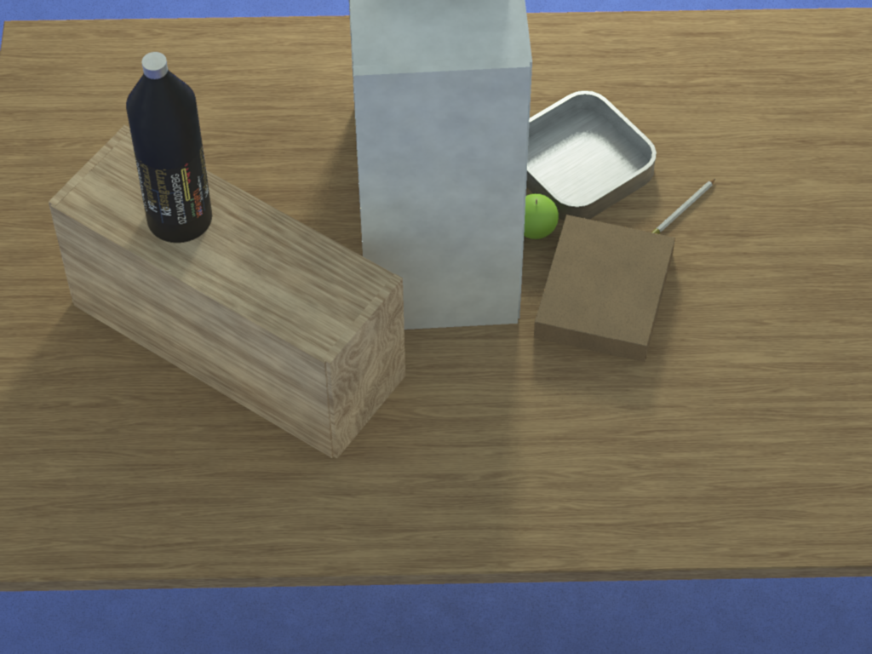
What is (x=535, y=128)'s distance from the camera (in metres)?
3.29

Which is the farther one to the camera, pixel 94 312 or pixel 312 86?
pixel 312 86

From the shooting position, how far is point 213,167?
10.726ft

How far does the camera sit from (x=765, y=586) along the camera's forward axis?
3.58 metres

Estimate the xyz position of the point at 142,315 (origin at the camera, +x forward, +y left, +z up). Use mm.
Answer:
(3010, 405, 16)

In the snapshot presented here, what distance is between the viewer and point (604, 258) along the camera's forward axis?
10.232 ft

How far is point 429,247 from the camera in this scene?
294.3 centimetres

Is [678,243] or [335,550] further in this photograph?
[678,243]

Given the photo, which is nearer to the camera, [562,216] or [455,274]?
[455,274]

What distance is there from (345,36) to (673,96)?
0.52 meters

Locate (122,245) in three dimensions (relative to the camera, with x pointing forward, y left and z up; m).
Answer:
(2.895, 0.417, 0.108)

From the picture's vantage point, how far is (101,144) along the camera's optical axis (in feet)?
10.81

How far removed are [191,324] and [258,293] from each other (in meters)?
0.14

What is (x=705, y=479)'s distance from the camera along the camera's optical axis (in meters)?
2.96

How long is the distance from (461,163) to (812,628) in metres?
1.17

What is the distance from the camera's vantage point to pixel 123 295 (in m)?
3.00

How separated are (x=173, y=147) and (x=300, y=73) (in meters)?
0.67

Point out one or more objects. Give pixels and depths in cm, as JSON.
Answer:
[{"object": "bottle", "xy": [169, 153], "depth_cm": 274.5}, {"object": "pencil", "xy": [684, 207], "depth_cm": 321.2}]
